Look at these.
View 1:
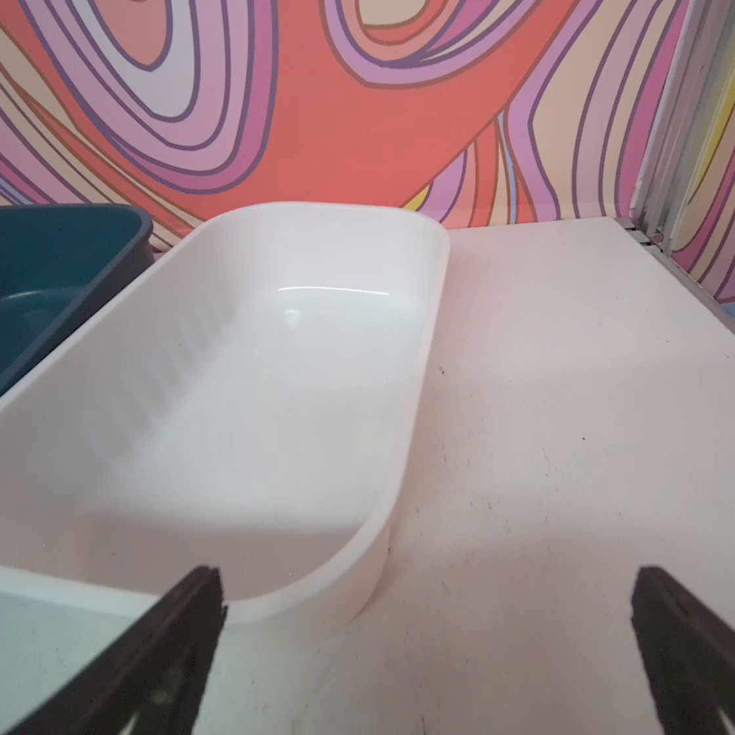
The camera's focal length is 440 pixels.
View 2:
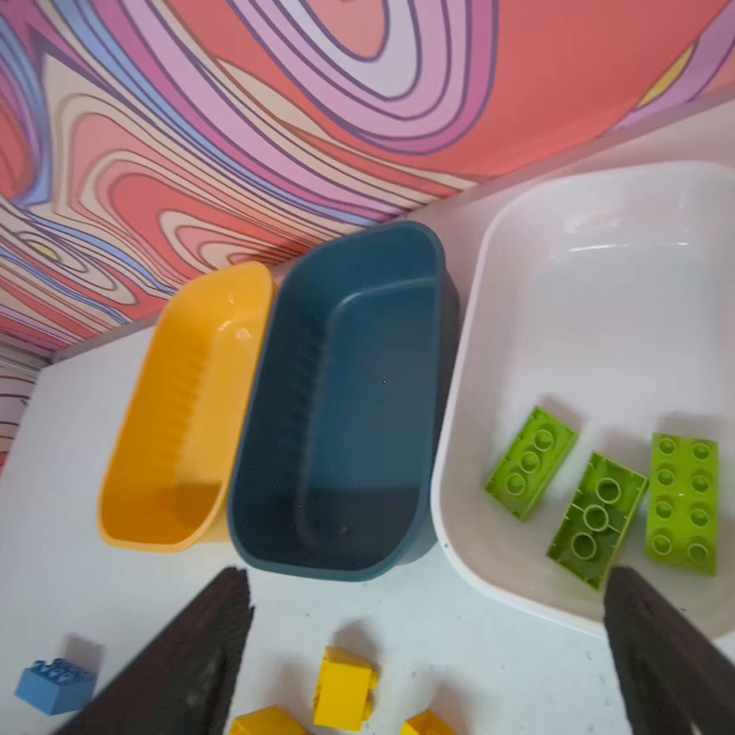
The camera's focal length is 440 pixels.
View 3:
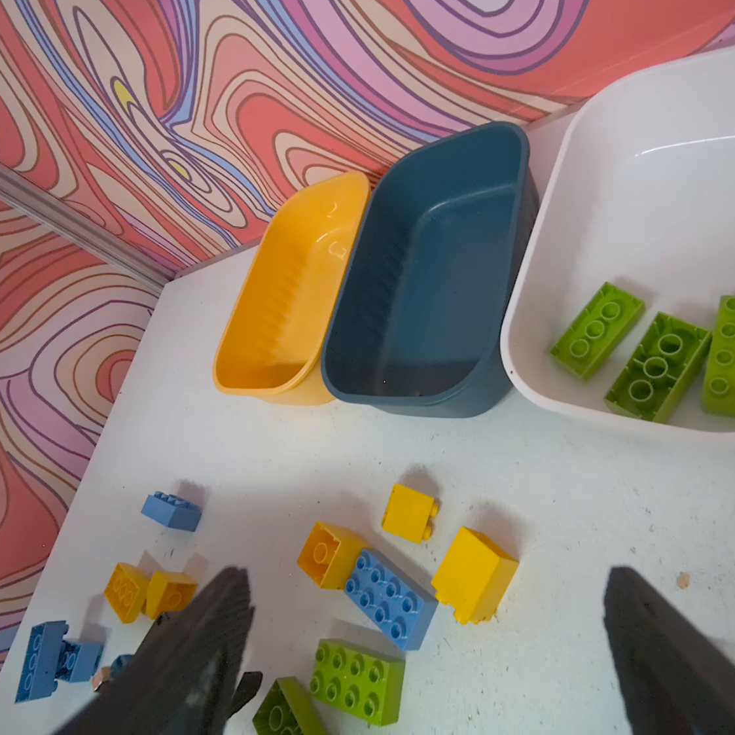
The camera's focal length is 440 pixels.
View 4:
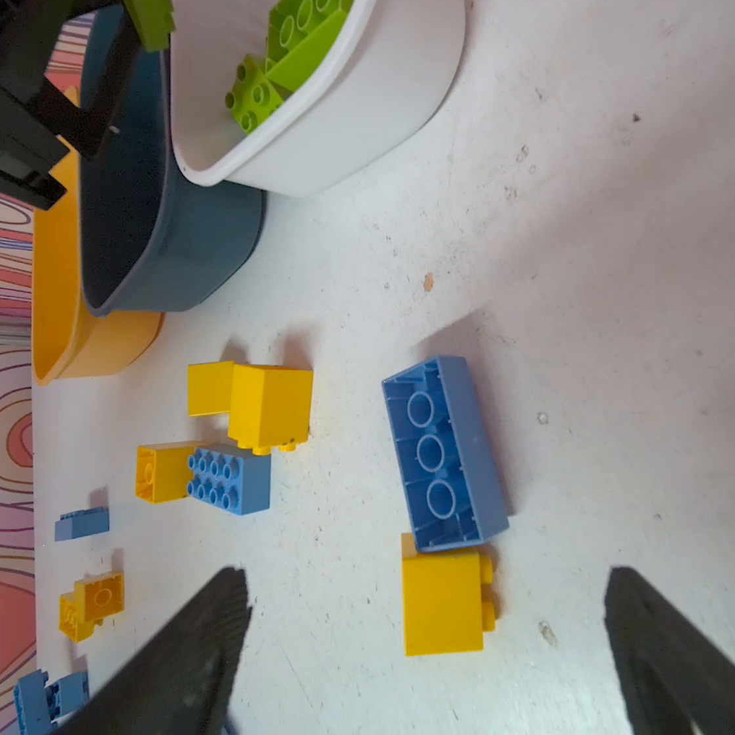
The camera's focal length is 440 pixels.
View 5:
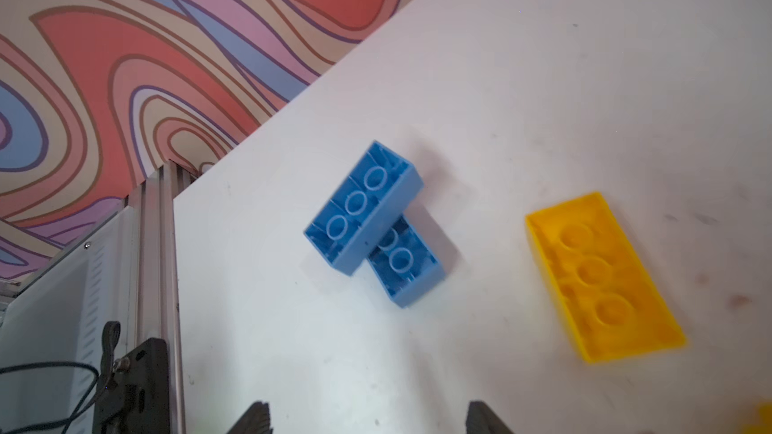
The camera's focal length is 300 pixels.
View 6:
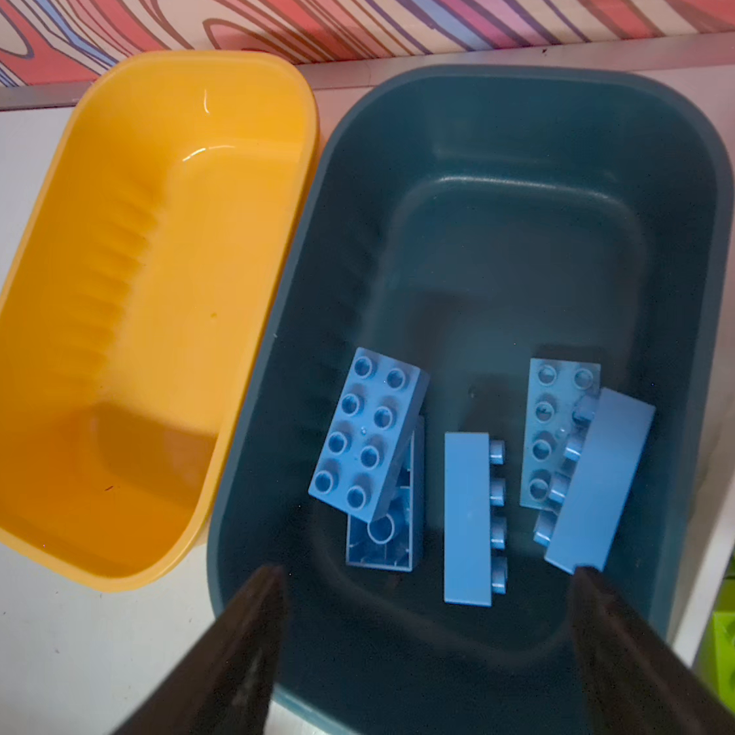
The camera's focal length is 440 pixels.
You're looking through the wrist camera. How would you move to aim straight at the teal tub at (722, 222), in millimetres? right 105 and up 54
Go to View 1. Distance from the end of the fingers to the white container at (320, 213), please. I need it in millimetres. 259
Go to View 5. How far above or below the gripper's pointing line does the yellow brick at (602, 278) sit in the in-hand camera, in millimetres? up 22
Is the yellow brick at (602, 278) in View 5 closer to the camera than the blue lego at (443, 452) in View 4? yep
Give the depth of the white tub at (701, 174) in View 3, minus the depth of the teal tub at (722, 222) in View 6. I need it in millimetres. 173
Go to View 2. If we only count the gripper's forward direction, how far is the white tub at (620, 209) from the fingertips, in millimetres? 242
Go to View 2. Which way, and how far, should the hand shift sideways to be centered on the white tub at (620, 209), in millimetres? right 140
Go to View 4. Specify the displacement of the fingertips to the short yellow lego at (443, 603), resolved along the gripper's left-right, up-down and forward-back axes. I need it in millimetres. right 10, down 63 and forward 41
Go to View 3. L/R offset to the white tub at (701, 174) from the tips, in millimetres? right 210
